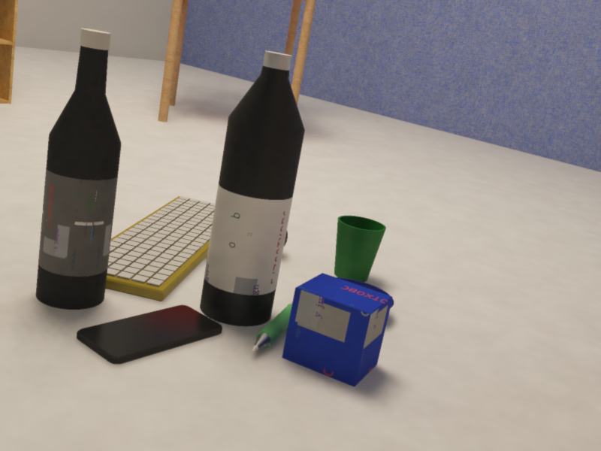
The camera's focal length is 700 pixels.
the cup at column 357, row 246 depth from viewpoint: 1.008 m
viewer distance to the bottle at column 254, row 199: 0.771 m
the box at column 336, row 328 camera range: 0.719 m
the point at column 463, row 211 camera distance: 1.641 m
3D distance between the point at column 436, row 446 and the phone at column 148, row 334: 0.313 m
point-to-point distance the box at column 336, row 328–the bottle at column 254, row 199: 0.169 m
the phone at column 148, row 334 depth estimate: 0.735 m
